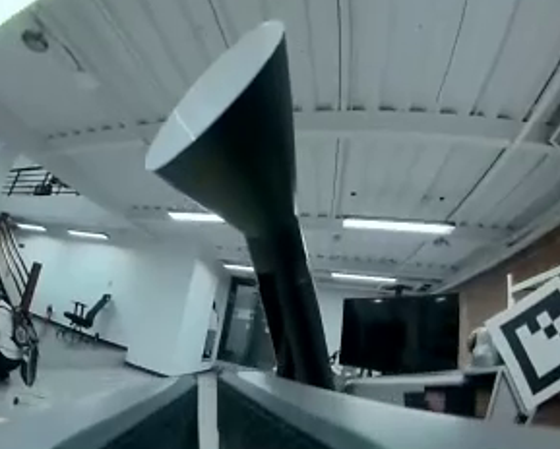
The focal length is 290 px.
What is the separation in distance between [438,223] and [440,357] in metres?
1.557

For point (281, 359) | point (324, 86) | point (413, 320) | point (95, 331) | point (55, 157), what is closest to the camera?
point (281, 359)

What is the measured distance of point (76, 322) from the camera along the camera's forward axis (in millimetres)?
4566

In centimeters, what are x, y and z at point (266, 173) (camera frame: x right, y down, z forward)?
(-0.8, -3.3, 18.9)

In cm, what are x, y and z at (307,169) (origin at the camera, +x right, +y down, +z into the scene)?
(30.9, -61.3, 330.4)

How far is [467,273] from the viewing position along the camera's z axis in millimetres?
4985

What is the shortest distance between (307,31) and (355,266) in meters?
4.660

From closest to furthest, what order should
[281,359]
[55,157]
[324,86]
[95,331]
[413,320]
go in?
[281,359], [324,86], [413,320], [55,157], [95,331]

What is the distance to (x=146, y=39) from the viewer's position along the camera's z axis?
1.773 meters

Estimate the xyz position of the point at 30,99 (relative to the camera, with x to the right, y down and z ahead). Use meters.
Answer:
(-2.561, -1.389, 2.252)

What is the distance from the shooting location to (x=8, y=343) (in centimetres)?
203.3

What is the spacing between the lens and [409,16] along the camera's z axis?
156.5 centimetres

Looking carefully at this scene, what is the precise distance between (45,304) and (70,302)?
67.8 centimetres

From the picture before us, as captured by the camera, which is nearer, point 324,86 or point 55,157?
point 324,86

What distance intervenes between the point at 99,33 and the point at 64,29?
0.298 meters

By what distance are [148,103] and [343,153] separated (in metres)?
1.961

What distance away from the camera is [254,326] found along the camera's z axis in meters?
5.111

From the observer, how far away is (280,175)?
0.653ft

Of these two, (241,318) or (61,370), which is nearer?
(61,370)

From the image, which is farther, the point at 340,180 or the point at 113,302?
the point at 113,302

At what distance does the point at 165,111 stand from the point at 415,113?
85.40 inches

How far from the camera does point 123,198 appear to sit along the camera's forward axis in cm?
452.7

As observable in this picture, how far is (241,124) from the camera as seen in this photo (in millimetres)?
163
